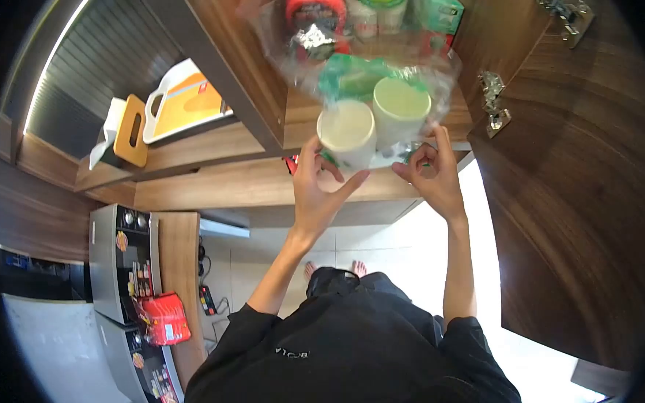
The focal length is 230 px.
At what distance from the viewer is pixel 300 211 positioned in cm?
31.2

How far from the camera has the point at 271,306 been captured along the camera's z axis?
14.01 inches

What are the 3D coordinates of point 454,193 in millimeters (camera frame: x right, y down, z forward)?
(181, -10, 271)

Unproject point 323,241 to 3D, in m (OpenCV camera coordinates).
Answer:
(0.008, 0.274, 1.503)

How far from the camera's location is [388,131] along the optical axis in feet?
0.873

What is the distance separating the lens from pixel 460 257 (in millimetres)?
296

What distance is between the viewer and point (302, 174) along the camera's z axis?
297 millimetres

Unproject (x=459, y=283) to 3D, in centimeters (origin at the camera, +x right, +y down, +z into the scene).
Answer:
(22.8, 13.9, 30.8)

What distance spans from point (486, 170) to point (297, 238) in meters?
0.321

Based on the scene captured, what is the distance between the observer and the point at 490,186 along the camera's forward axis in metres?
0.290

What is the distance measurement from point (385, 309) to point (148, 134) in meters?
0.720

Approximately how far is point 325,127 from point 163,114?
0.591 meters

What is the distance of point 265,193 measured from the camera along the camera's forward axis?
86.1 centimetres

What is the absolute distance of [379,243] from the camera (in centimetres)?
151.0

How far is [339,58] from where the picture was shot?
0.198 m

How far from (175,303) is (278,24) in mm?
1022

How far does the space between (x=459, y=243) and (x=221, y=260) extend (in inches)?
66.08

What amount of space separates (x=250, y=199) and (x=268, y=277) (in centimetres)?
58.0
